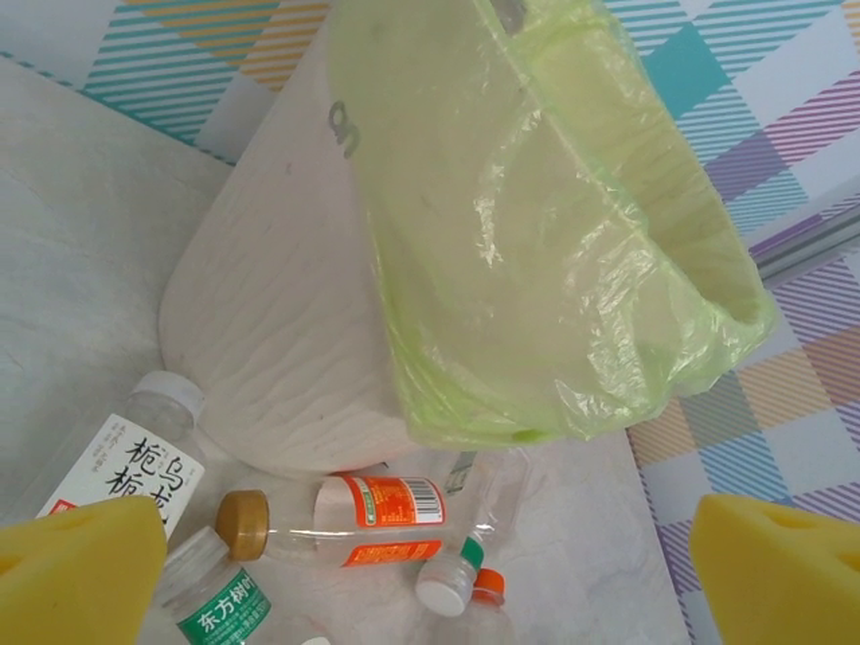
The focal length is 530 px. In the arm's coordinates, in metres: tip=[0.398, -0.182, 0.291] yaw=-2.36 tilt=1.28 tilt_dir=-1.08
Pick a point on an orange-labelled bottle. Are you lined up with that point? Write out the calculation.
Orange-labelled bottle: pixel (364, 516)
Where the gripper would land if lowered straight down: below the picture
Gap right in the picture: about 0.138 m
Gap up in the picture: about 0.092 m
Picture right, in the arm's axes = (cos(yaw), sin(yaw)) = (cos(-2.36), sin(-2.36)) = (-0.710, -0.704)
Picture up, in the arm's axes = (-sin(yaw), cos(yaw)) = (0.704, -0.710)
Move = gap right * picture right + gap up * picture up = 0.138 * (-0.710, -0.704) + 0.092 * (0.704, -0.710) = (-0.033, -0.162) m
New position = tip + move = (0.398, -0.182) + (-0.033, -0.162) = (0.365, -0.344) m
Length of the move = sqrt((-0.033)^2 + (-0.162)^2) = 0.165 m
Lined up (within 0.02 m)? 0.165 >= 0.02, so no
